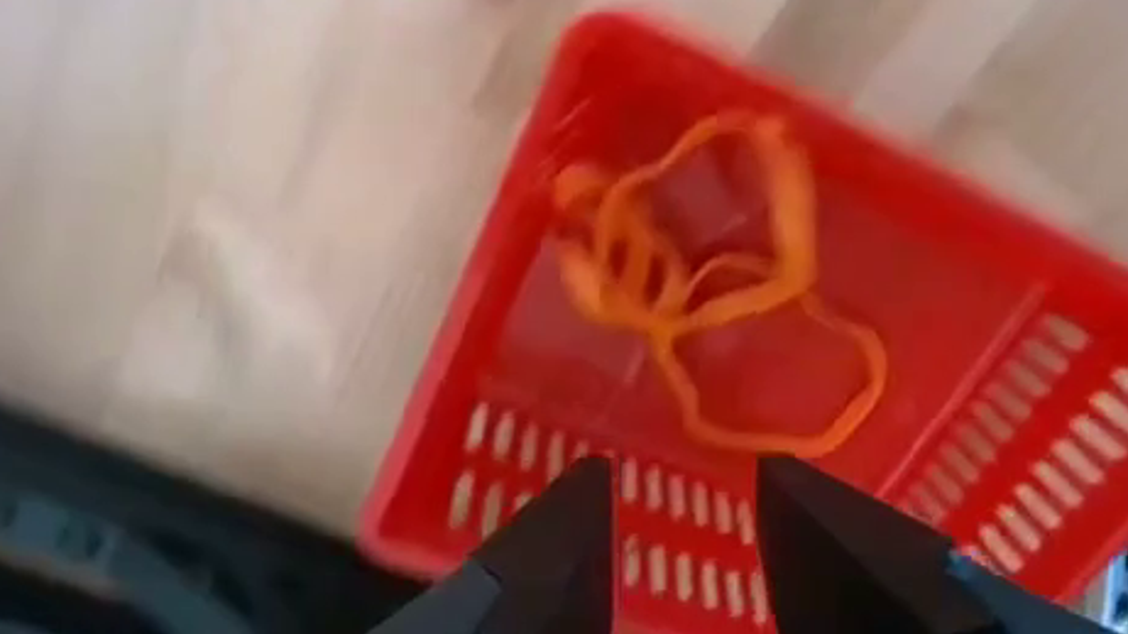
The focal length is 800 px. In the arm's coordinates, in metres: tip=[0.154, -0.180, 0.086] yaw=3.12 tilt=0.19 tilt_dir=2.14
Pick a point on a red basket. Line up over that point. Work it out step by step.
Red basket: at (992, 351)
Spot straight below the gripper: (615, 274)
Gap right in the image ≈ 0.100 m
Gap up in the image ≈ -0.029 m
Image right, in the arm's axes = (cos(yaw), sin(yaw)) = (cos(3.12), sin(3.12)) = (-1.000, 0.022)
Image up, in the arm's axes = (-sin(yaw), cos(yaw)) = (-0.022, -1.000)
Move = gap right × image right + gap up × image up = 0.100 × (-1.000, 0.022) + (-0.029) × (-0.022, -1.000) = (-0.099, 0.031) m
New position = tip + move = (0.154, -0.180) + (-0.099, 0.031) = (0.055, -0.149) m
Length of the move = √((-0.099)² + 0.031²) = 0.104 m
Already lined up (within 0.02 m)? 0.104 ≥ 0.02, so no
